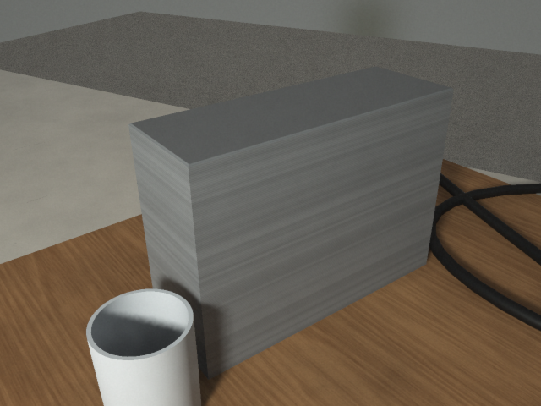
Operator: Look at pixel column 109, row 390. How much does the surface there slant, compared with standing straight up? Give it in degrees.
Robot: around 1 degree
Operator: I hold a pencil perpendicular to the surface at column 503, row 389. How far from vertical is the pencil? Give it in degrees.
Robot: around 0 degrees
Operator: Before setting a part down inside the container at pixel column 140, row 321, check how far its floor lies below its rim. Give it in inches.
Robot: around 1.6 in
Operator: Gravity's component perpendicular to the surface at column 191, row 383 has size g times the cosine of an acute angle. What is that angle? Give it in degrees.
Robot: around 89 degrees
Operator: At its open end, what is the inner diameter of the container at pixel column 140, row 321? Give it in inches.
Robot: around 1.4 in
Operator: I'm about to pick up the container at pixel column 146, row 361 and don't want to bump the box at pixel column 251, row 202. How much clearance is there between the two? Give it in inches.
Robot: around 0.2 in
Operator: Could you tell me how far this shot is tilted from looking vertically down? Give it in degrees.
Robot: around 61 degrees
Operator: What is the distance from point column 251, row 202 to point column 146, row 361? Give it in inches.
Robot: around 2.7 in
